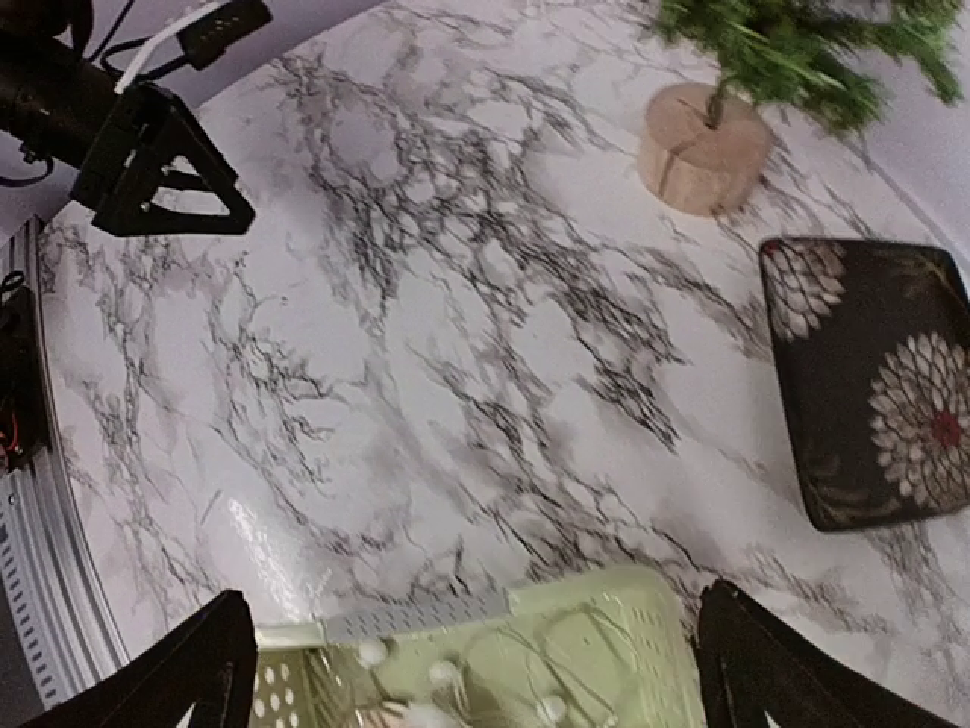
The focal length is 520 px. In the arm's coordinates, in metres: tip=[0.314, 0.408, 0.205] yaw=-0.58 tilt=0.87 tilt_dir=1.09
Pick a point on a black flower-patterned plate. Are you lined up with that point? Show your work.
Black flower-patterned plate: at (870, 317)
Spot straight below the gripper: (508, 598)
Gap right in the picture: about 0.257 m
Gap up in the picture: about 0.148 m
Picture right, in the arm's axes = (cos(yaw), sin(yaw)) = (cos(-0.58), sin(-0.58)) = (0.836, -0.548)
Picture up, in the arm's axes = (-sin(yaw), cos(yaw)) = (0.548, 0.836)
Move = gap right * picture right + gap up * picture up = 0.257 * (0.836, -0.548) + 0.148 * (0.548, 0.836) = (0.296, -0.017) m
Target = tip + move = (0.314, 0.408) + (0.296, -0.017) = (0.610, 0.391) m
Distance to move = sqrt(0.296^2 + (-0.017)^2) = 0.296 m
Lined up (within 0.02 m)? 0.296 >= 0.02, so no
